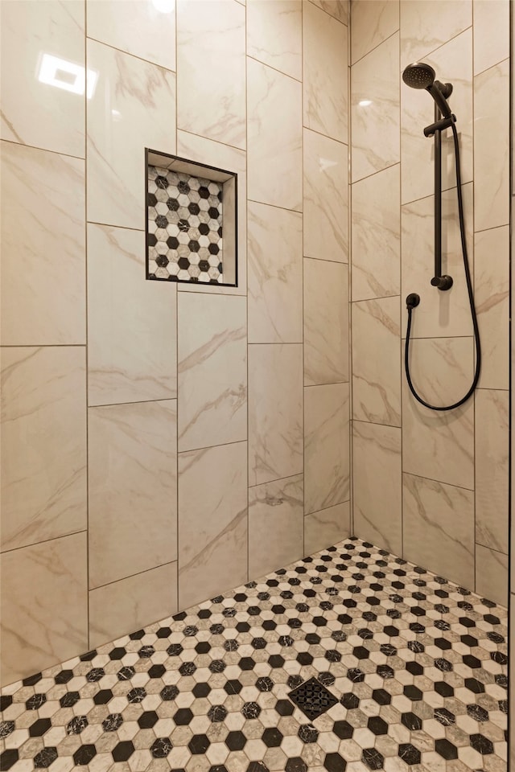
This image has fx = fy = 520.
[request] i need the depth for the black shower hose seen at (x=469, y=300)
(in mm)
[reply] 1912
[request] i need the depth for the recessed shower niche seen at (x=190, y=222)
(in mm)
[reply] 1957
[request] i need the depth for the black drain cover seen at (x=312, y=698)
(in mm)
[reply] 1474
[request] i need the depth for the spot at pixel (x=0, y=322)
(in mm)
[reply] 1516
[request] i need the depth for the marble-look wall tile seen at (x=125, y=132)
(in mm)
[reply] 1700
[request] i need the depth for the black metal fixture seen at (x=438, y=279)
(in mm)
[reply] 1970
